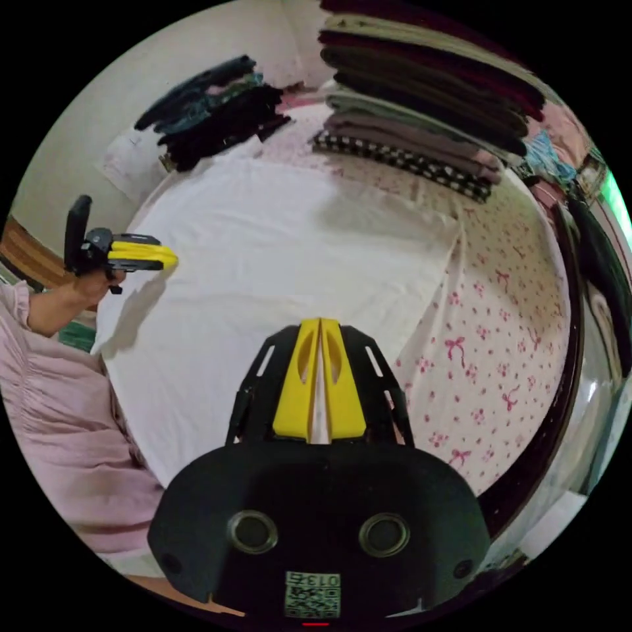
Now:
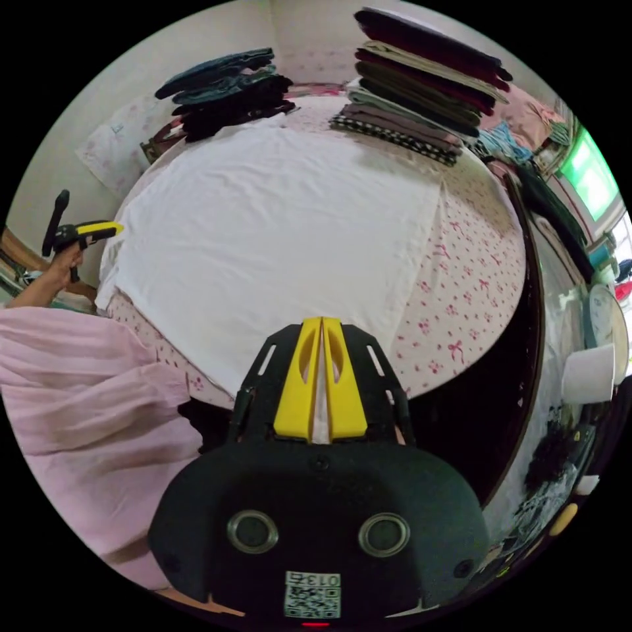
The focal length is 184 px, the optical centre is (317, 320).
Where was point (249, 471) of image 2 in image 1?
on the gripper
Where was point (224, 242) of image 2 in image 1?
[155, 347]
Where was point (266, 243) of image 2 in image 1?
[180, 363]
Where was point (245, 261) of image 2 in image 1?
[166, 379]
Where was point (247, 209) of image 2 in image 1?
[175, 306]
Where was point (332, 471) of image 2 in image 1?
on the gripper
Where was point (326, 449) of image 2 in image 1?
on the gripper
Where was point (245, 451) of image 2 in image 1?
on the gripper
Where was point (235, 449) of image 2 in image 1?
on the gripper
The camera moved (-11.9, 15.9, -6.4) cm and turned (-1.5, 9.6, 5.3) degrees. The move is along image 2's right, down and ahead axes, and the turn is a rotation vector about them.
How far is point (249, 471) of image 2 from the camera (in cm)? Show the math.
Same point in image 1: it moves with the camera, so can't triangulate
Depth ~ 4.1 cm
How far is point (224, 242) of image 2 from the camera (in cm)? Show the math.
Same point in image 1: (155, 347)
Lens distortion: too large to triangulate
Depth ~ 21.8 cm
